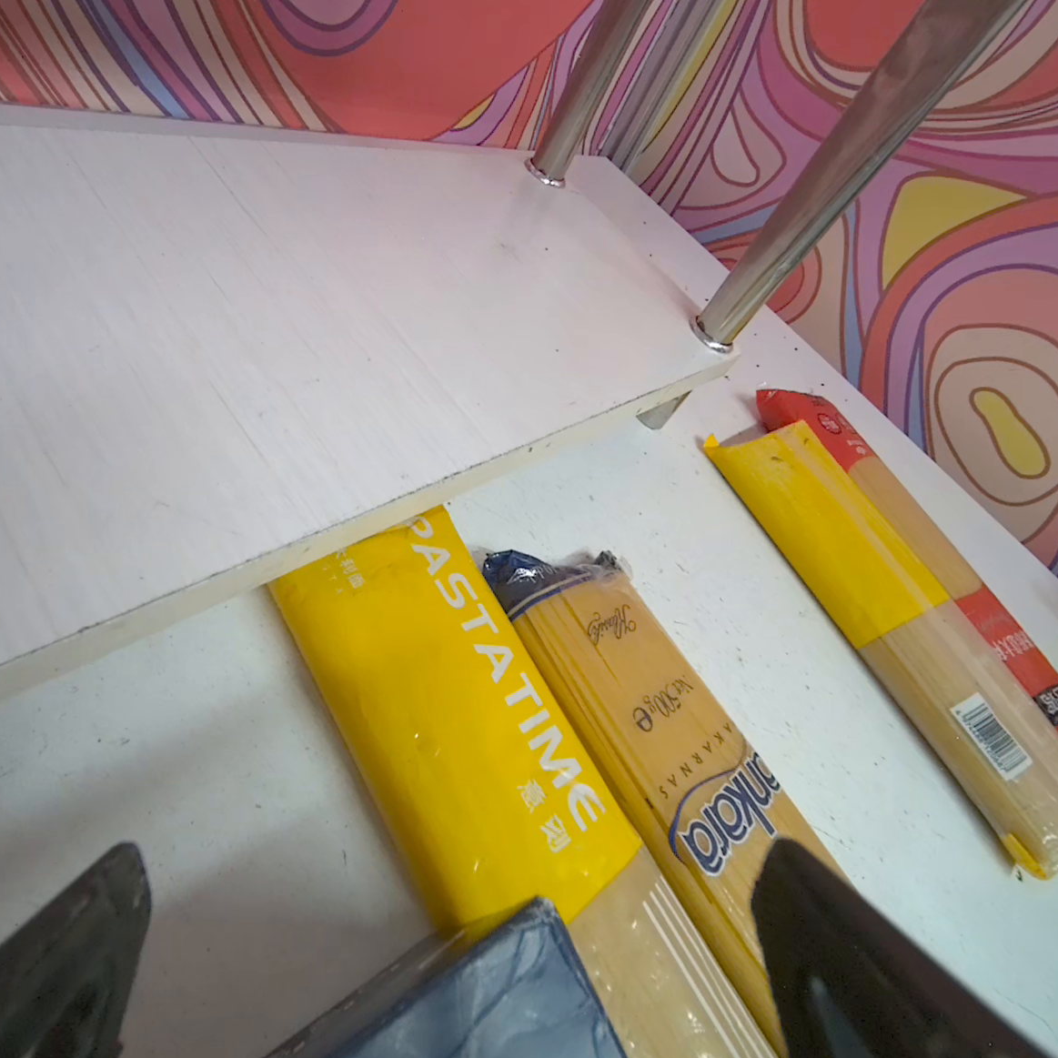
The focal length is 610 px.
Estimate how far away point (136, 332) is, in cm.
19.8
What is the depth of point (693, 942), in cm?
19.9
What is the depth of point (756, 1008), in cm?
19.9
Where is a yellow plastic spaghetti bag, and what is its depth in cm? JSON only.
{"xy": [494, 801], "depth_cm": 19.6}
